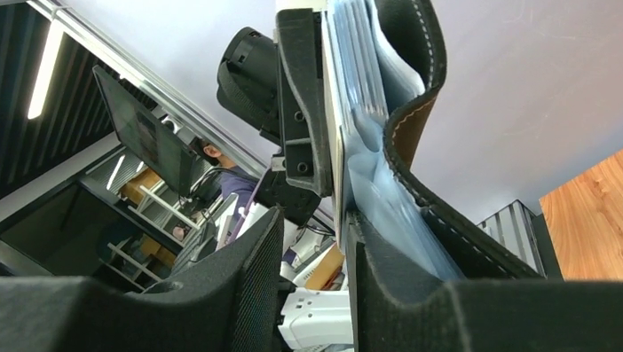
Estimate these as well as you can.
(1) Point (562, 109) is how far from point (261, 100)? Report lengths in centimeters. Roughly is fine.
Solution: Straight line: 49 centimeters.
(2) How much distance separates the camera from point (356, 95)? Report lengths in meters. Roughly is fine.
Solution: Roughly 0.11 meters from the viewpoint.
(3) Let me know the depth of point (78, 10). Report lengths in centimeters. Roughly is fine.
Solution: About 72 centimeters.
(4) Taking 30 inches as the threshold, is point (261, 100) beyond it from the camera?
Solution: Nope.
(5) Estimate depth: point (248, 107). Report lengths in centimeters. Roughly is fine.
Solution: I'd say 32 centimeters.
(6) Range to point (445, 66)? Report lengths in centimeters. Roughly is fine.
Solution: About 10 centimeters from the camera.
